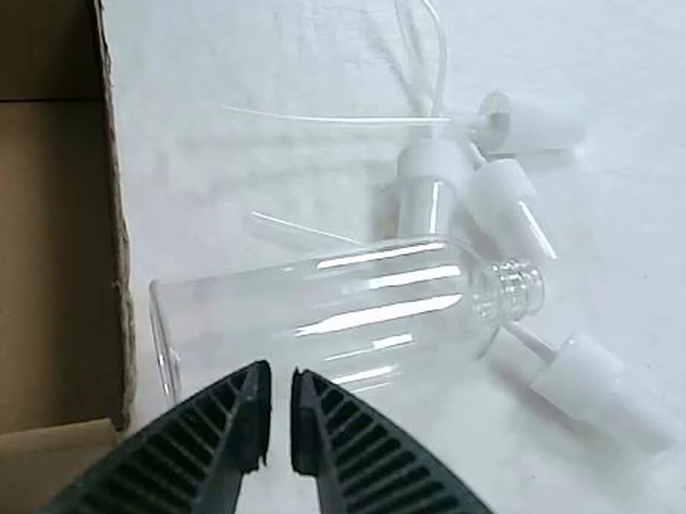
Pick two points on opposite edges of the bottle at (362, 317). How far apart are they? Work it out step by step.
True size: about 12.5 cm
Endpoints: (157, 353), (542, 286)
Size in the image = sqrt((542 - 157)^2 + (353 - 286)^2) = 391 px
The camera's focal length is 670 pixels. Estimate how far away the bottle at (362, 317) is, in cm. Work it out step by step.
Distance = focal length * true size / size in the image = 670 * 12.5 / 391 = 21.4 cm
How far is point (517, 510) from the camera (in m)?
0.193
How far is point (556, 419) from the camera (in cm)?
21.0
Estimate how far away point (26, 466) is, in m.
0.134
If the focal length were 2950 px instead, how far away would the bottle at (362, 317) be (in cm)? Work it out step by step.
Distance = focal length * true size / size in the image = 2950 * 12.5 / 391 = 94.3 cm
